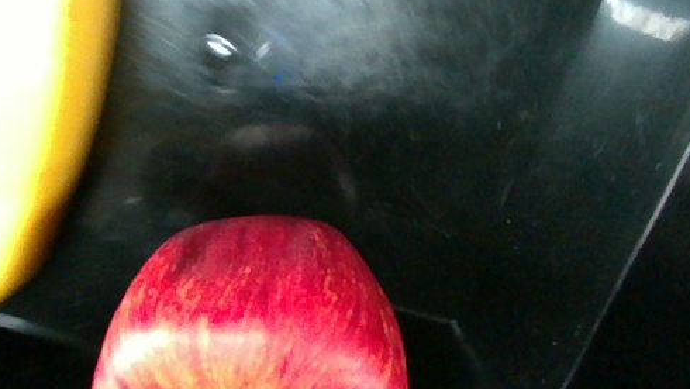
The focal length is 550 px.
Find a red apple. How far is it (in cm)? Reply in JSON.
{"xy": [254, 334], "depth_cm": 9.5}
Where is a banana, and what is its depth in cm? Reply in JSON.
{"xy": [0, 79], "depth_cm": 12.6}
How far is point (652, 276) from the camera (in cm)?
17.3
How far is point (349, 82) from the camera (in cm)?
16.4
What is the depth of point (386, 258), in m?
0.181
